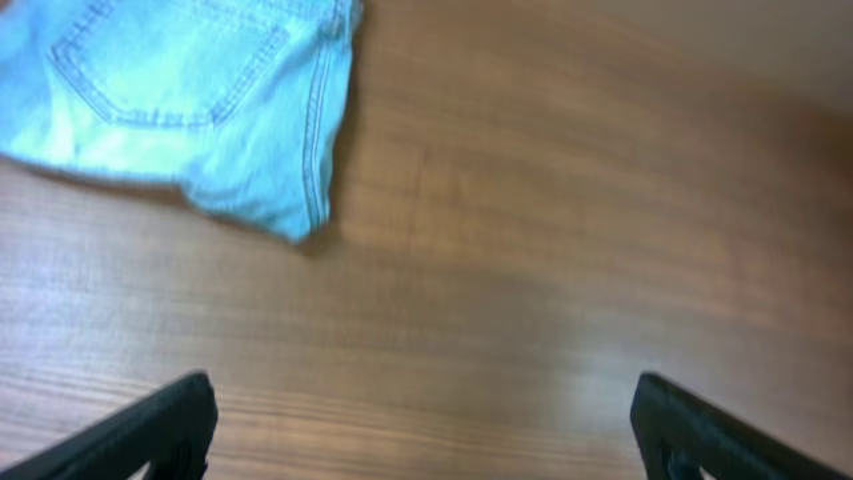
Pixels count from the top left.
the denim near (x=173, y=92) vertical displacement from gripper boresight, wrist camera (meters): up by 0.033
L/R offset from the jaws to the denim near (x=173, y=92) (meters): left by 0.182
